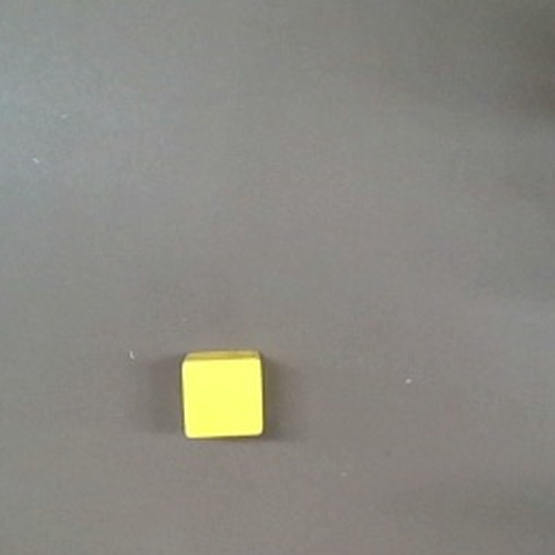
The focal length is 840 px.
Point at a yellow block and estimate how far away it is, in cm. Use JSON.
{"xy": [224, 395], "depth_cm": 53.2}
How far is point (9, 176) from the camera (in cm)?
55.7
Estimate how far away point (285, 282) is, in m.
0.57
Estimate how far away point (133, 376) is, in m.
0.58
